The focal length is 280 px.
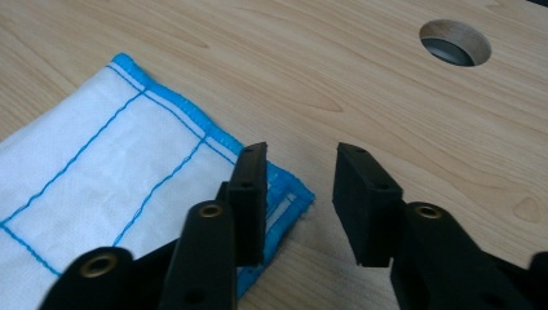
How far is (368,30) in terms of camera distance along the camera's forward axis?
0.664 feet

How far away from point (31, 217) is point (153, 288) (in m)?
0.105

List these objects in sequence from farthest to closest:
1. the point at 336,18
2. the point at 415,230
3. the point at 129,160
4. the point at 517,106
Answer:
the point at 336,18
the point at 517,106
the point at 129,160
the point at 415,230

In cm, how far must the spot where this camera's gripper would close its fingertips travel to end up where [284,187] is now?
2.6

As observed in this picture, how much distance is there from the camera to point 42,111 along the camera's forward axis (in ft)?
0.513

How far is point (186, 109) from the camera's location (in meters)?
0.156

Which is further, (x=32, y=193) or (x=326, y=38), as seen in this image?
(x=326, y=38)

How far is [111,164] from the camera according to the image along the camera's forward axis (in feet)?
0.465

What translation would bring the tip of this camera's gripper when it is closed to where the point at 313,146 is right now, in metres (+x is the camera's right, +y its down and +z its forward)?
(0.013, -0.011, 0.040)

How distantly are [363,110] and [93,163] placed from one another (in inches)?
5.89

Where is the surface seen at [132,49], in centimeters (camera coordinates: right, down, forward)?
(-9.2, -6.9, 18.3)

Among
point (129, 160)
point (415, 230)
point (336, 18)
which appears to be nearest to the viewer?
point (415, 230)

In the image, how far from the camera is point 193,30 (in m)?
0.195

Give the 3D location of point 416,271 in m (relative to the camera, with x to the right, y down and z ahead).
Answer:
(0.033, 0.027, 0.064)

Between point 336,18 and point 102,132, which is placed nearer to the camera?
point 102,132

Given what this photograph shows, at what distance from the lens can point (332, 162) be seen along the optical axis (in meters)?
0.148

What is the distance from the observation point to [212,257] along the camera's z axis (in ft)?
0.183

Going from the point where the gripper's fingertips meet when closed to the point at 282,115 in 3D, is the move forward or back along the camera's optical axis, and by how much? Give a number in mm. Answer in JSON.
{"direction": "forward", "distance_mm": 49}

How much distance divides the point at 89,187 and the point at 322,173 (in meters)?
0.115

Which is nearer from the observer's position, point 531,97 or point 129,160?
point 129,160

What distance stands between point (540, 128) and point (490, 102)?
0.030 m

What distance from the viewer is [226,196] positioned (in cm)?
7.5

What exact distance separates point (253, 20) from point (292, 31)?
30 millimetres

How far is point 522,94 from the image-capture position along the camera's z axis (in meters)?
0.177

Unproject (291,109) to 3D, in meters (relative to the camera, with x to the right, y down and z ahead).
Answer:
(0.010, -0.027, 0.164)

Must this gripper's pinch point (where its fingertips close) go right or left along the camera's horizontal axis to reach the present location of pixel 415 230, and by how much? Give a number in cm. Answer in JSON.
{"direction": "right", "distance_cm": 2.3}

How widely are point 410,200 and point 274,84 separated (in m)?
0.100
